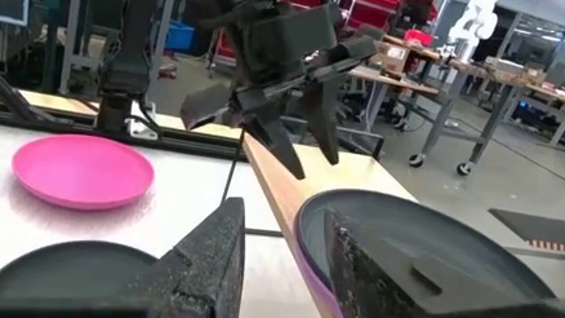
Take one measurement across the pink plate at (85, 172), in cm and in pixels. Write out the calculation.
Physical span ≈ 18.3 cm
Edges: (14, 171), (152, 171)
Span in the image = 152 - 14 = 138 px
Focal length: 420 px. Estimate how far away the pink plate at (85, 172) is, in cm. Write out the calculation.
Depth = focal length * physical span / span in the image = 420 * 18.3 / 138 = 55.7 cm
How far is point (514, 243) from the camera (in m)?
2.606
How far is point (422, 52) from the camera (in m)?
3.426
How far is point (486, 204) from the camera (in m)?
3.048
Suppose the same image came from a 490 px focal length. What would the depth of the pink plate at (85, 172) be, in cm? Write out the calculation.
Depth = focal length * physical span / span in the image = 490 * 18.3 / 138 = 65.0 cm
